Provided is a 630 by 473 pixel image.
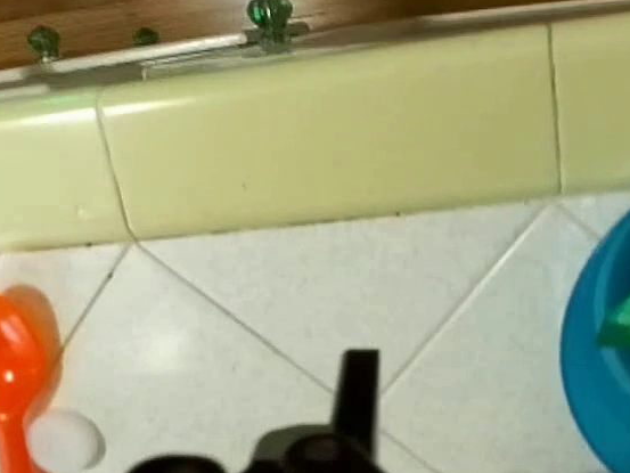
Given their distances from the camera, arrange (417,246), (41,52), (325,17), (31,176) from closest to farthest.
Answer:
(417,246), (31,176), (41,52), (325,17)

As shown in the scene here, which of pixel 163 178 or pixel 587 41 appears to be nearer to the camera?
pixel 587 41

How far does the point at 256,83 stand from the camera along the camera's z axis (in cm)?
29.0

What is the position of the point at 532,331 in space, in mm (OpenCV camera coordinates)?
(78, 34, 294)

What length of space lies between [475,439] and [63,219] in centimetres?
17.5

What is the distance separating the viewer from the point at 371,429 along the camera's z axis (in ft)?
0.427

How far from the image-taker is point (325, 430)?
125mm

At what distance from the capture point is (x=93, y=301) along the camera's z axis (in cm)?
33.3

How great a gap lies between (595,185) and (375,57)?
0.084 metres

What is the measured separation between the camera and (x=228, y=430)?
335 millimetres

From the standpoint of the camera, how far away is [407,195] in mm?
287

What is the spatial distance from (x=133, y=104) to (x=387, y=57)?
0.091 m

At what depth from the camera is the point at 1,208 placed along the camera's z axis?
1.070 ft

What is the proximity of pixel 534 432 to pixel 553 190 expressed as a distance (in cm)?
9.3

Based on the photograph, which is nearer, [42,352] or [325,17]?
[42,352]

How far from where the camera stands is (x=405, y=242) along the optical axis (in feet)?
0.972

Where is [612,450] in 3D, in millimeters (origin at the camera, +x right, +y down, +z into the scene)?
(107, 77, 288)

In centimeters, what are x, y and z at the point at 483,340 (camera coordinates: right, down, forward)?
(6.2, 3.8, 29.9)

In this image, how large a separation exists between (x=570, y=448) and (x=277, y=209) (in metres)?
0.140

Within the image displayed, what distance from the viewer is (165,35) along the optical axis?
1.268 meters

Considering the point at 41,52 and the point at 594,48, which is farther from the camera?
the point at 41,52

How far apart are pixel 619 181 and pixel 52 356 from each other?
0.226 meters

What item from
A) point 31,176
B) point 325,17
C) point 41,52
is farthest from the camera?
point 325,17
